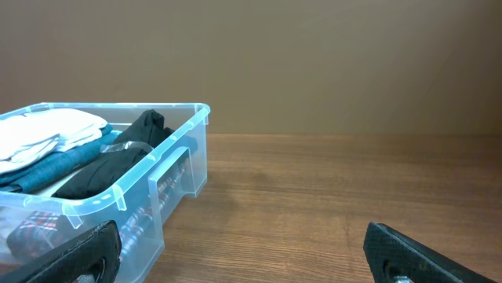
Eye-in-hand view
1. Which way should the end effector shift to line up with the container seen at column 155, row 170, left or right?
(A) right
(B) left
B
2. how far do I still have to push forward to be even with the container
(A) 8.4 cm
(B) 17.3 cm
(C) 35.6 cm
B
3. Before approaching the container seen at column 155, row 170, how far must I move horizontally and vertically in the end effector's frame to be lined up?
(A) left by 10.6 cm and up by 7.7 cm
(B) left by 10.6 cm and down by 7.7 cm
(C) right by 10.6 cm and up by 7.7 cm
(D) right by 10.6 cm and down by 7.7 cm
B
